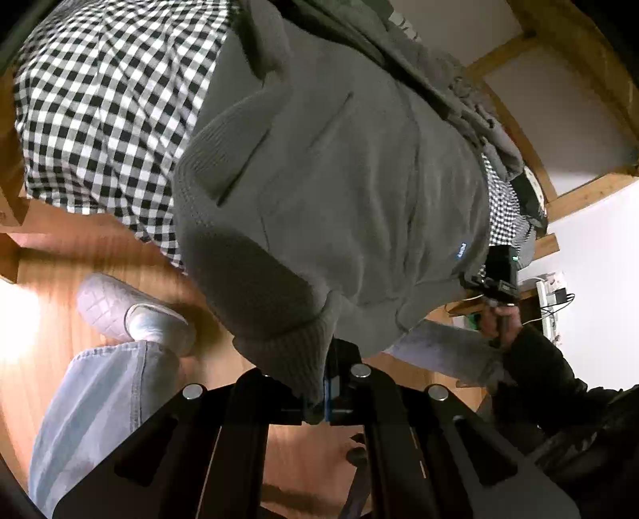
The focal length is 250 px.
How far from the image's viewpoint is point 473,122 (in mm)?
394

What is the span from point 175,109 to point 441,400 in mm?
210

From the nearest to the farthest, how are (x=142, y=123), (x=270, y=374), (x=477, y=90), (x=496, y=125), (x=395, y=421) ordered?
(x=395, y=421), (x=270, y=374), (x=142, y=123), (x=496, y=125), (x=477, y=90)

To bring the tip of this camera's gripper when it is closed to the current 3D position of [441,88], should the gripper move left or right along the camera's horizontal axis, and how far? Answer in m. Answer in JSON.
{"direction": "right", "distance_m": 0.191}

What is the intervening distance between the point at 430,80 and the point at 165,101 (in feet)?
1.098

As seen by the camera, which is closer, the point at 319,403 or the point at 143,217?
the point at 319,403

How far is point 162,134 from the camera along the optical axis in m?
0.125

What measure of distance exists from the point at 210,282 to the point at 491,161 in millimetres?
705

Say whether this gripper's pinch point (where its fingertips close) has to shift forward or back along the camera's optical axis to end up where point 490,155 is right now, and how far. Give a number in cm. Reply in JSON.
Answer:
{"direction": "forward", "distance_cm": 34.3}

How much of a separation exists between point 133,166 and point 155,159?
1.7 cm

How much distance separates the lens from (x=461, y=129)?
0.348m

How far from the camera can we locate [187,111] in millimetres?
125

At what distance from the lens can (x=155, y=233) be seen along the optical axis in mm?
169

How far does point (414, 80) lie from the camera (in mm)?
241

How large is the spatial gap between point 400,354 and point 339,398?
0.549 m

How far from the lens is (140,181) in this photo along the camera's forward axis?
13.3cm

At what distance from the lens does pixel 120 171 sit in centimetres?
11.7

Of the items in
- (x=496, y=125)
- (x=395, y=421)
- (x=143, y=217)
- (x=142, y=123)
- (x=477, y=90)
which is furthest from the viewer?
(x=477, y=90)

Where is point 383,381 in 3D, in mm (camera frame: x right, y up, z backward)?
(23, -41, -76)

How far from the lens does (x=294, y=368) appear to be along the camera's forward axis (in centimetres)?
7.6

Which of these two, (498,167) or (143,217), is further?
(498,167)

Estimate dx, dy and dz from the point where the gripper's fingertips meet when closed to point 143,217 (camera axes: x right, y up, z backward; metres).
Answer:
(-0.133, 0.071, -0.021)

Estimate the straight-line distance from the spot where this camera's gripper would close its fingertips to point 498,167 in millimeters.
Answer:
693

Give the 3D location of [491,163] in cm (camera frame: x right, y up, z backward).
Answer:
(47.2, 27.2, -48.7)

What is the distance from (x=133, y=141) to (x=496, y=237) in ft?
2.341

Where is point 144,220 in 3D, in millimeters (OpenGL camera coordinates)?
(-133, 34, -153)
